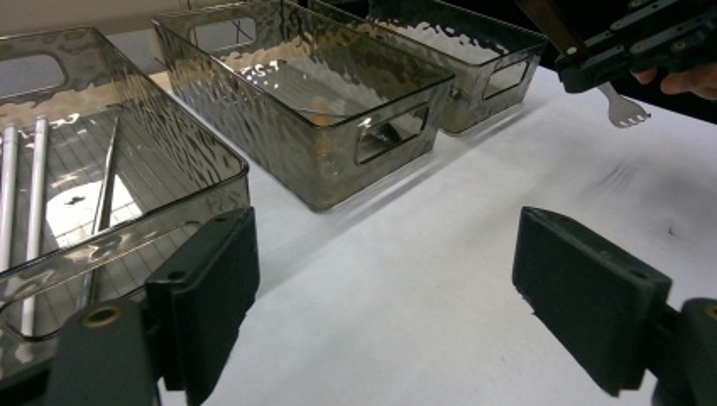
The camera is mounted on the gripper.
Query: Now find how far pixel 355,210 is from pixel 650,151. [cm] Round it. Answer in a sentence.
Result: Measured in 3D, the distance from pixel 650,151 to pixel 355,210 is 34 cm.
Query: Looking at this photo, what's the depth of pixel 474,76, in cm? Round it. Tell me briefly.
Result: The camera's distance to pixel 474,76 comes out to 34 cm.
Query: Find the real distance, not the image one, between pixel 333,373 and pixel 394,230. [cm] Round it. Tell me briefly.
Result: The estimated distance from pixel 394,230 to pixel 333,373 is 11 cm.
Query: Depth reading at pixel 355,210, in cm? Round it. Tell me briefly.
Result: The depth at pixel 355,210 is 29 cm.
